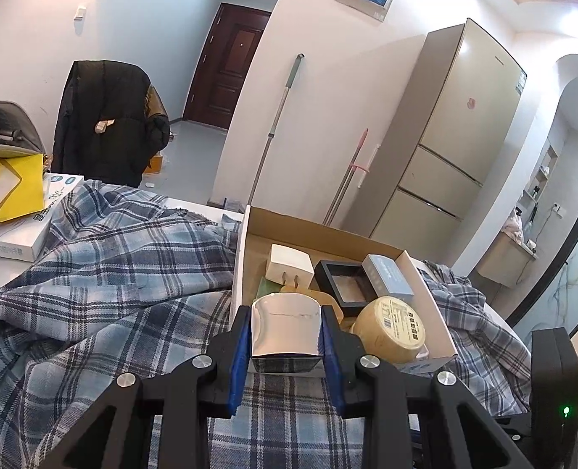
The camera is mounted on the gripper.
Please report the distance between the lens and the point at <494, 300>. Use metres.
About 2.028 metres from the camera.
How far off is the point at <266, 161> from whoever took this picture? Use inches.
The point at <266, 161> sits about 62.9 inches away.
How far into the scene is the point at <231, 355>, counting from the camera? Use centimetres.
7.8 centimetres or so.
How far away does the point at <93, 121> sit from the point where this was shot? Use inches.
Looks like 35.1 inches.
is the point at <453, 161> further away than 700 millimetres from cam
yes
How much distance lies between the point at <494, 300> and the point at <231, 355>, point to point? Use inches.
About 118.2 inches.
